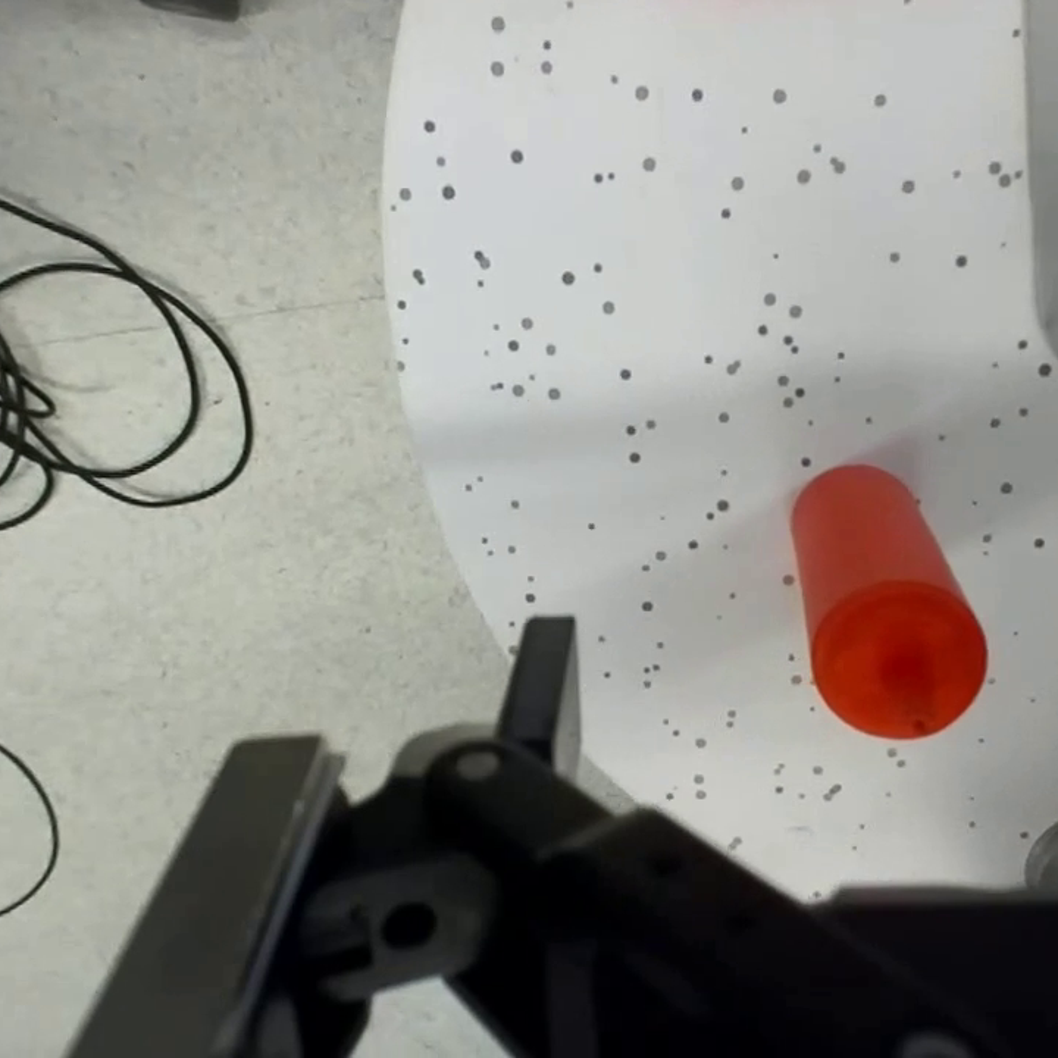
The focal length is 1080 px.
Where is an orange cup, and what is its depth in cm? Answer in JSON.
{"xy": [898, 641], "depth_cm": 20.3}
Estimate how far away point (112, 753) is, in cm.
98.7
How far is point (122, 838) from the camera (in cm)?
102.2
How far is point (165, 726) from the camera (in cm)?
97.5
